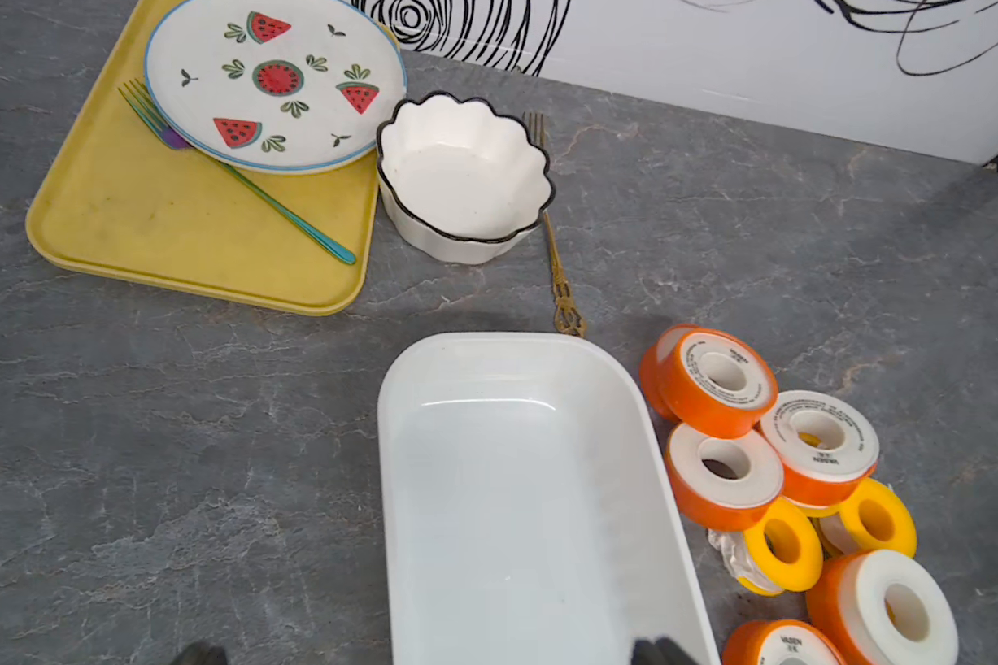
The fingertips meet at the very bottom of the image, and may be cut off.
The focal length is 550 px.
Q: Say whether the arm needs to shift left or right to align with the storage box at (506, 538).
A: right
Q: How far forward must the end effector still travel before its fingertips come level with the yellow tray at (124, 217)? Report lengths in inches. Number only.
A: 12.6
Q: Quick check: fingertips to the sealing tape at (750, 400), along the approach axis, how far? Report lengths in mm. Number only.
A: 244
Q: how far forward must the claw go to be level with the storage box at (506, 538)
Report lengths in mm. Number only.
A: 194
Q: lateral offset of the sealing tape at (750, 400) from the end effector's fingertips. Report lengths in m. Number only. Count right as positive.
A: 0.212
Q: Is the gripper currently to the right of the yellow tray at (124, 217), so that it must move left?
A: yep
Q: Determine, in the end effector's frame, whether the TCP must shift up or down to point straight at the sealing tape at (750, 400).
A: down
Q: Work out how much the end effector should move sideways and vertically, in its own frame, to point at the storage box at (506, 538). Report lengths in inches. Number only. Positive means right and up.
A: (1.9, -6.4)
